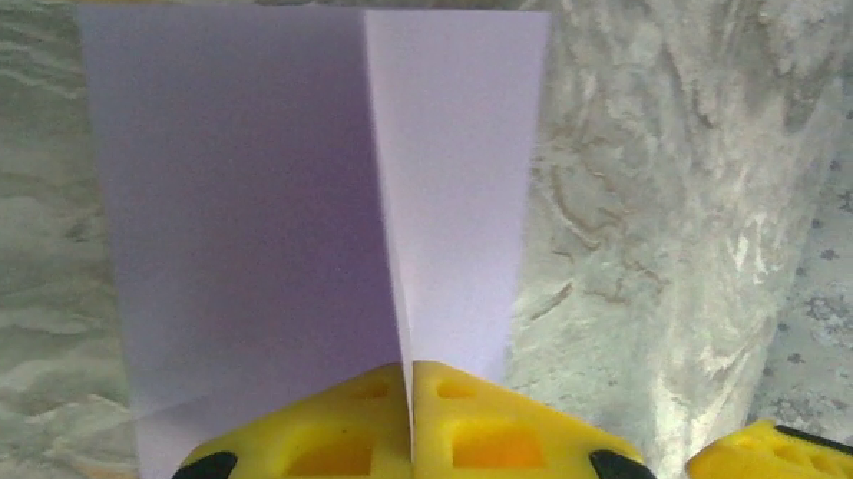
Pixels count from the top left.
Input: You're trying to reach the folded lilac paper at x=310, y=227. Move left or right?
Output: left
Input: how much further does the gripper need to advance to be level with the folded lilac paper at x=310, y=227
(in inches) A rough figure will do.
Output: 1 inch
